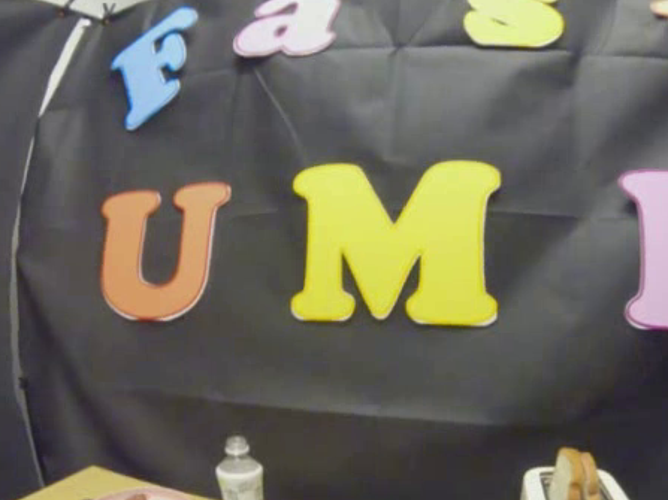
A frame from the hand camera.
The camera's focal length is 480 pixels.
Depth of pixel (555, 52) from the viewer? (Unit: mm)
781 mm

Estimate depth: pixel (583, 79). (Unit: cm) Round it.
76 cm

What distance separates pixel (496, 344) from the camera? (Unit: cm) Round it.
73 cm

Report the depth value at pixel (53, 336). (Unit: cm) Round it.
96 cm

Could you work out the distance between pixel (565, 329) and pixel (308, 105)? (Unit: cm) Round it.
66 cm

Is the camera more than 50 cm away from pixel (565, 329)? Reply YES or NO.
YES

